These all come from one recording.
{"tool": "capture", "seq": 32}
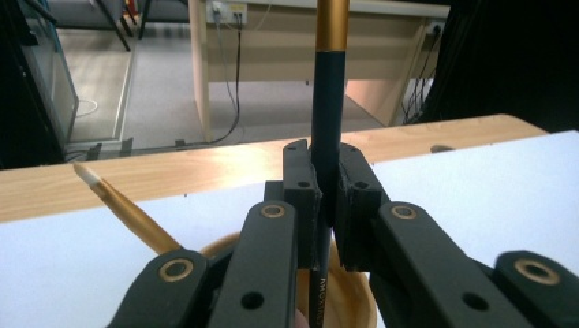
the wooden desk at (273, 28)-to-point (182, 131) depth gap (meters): 0.3
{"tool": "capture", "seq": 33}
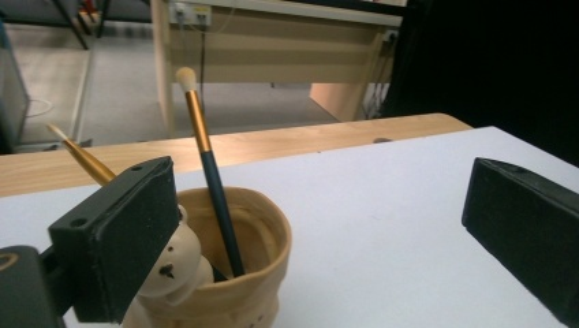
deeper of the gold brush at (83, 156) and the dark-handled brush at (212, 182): dark-handled brush
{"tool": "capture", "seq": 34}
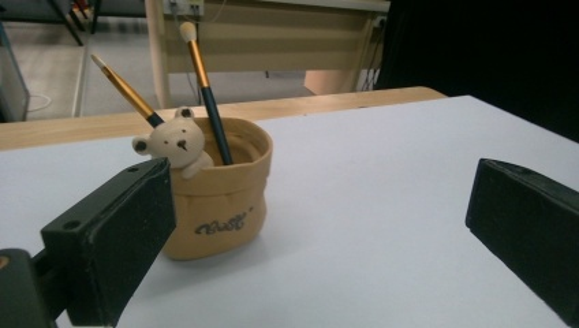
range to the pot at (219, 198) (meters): 0.2
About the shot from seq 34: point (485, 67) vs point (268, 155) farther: point (485, 67)
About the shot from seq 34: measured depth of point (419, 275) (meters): 0.2
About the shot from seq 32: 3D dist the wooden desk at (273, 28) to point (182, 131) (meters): 0.8
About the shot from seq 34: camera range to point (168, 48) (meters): 1.4
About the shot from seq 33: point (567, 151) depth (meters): 0.9
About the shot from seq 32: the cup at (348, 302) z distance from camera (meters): 0.1
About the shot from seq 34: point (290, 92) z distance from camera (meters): 2.3
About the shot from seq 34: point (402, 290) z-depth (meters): 0.2
